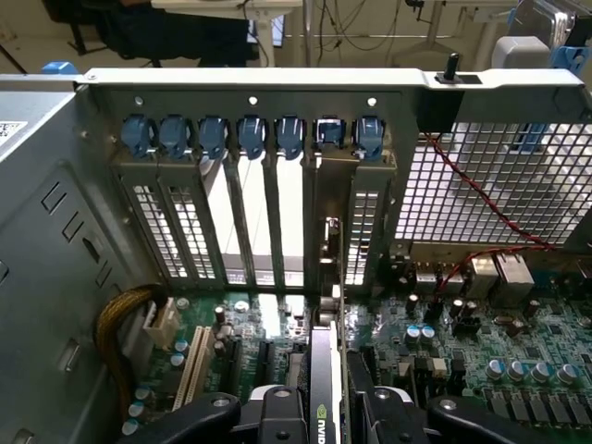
Between pixel 104,60 and pixel 436,252, which is further from where the shot was taken? Tell me briefly. Answer: Pixel 104,60 sits farther back.
I'm wondering how far pixel 556,199 is from pixel 541,326. Tell me briefly. Answer: That's roughly 86 millimetres.
Which one is farther, camera-wise: pixel 404,251 or pixel 464,115? Tell me briefly. Answer: It's pixel 404,251.
Of the two, pixel 541,326 and pixel 296,21, which is closest to the camera? Tell me briefly. Answer: Pixel 541,326, it seems.
For this image, determine the depth of pixel 556,199. Tell me briefly. Answer: It's roughly 213 millimetres from the lens.
Can you measure pixel 436,252 to pixel 296,21? Tell me briefly. Answer: ~3059 millimetres
Roughly how far is pixel 464,115 from pixel 104,60 in the actual scene? Tell me briefly. Answer: roughly 3464 millimetres
